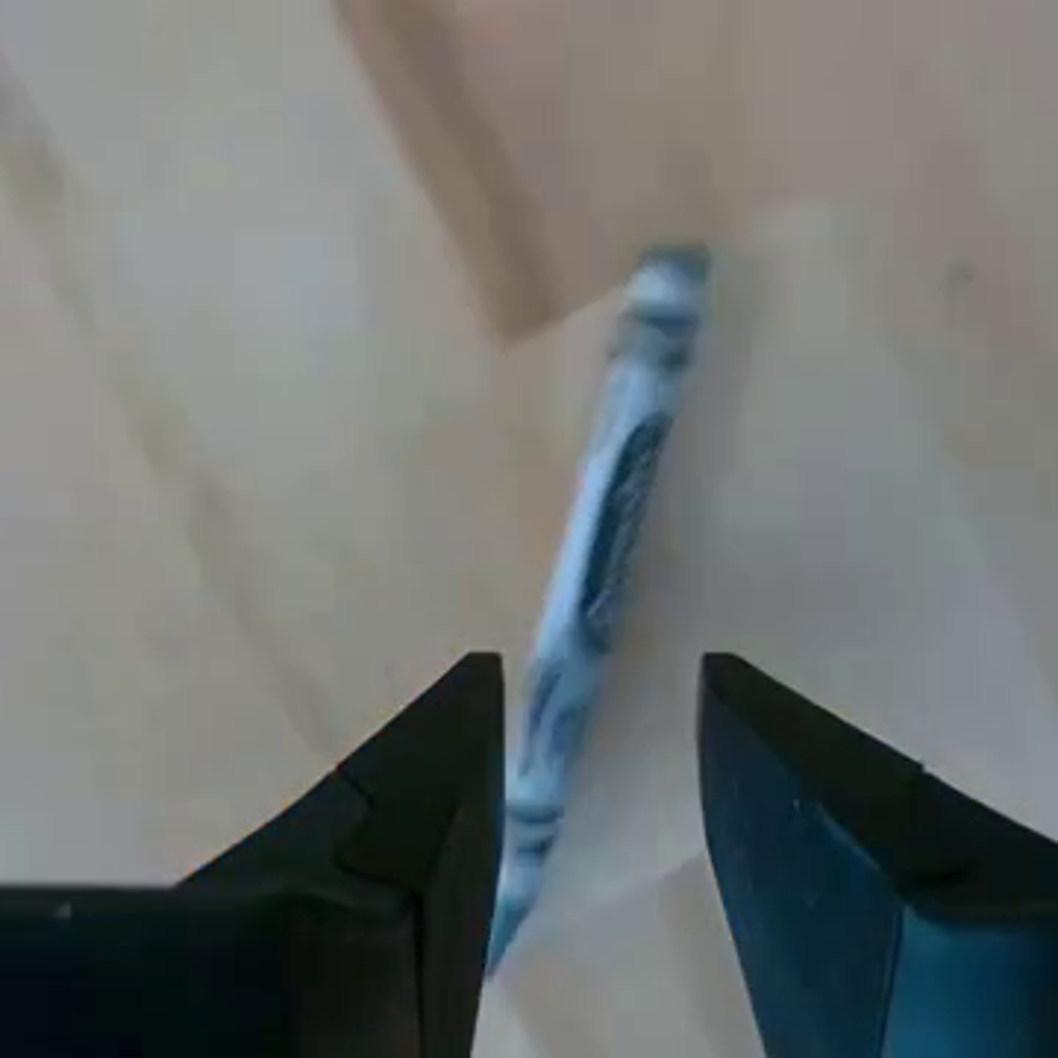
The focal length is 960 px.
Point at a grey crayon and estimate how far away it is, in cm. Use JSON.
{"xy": [595, 559], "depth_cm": 11.9}
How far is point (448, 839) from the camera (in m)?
0.064
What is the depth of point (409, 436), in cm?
11.9
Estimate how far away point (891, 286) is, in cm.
12.0
